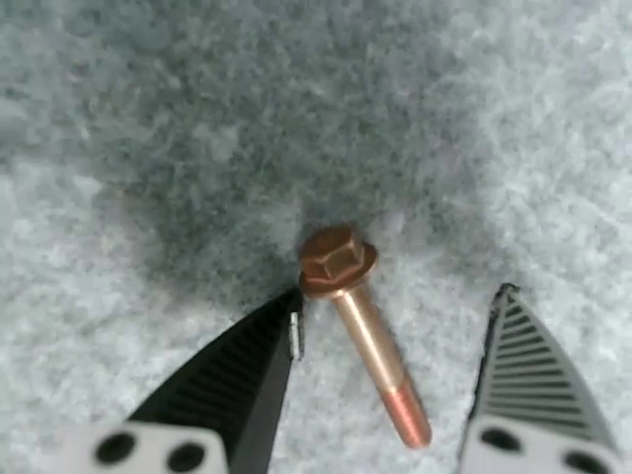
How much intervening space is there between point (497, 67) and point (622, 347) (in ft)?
0.319

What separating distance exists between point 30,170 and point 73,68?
24 mm

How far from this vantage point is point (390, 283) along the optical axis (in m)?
0.117

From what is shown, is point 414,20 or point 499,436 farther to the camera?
point 414,20

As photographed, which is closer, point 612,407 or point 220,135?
point 220,135

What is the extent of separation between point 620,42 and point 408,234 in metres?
0.074

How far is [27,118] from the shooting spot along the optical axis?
0.308ft

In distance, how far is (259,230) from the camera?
0.349ft

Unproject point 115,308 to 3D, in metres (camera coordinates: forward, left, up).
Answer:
(0.108, 0.048, -0.017)

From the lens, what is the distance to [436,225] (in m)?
0.115

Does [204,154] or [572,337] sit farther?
[572,337]

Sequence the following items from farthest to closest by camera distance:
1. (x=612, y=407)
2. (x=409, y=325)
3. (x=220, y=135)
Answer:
1. (x=612, y=407)
2. (x=409, y=325)
3. (x=220, y=135)

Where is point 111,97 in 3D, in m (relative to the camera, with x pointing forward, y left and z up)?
(0.096, 0.044, 0.030)

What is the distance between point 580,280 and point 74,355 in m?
0.139

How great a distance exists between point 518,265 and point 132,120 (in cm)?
10.5

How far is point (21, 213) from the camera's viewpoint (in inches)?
3.90

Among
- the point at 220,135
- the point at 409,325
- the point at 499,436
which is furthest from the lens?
the point at 409,325

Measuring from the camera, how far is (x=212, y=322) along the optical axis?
0.113 meters

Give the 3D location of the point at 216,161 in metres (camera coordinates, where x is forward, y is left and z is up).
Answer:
(0.101, 0.022, 0.018)

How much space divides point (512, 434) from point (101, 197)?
0.094 metres

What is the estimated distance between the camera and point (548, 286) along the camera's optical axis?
0.420ft

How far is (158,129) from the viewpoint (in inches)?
3.90

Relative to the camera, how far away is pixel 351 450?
0.422 ft
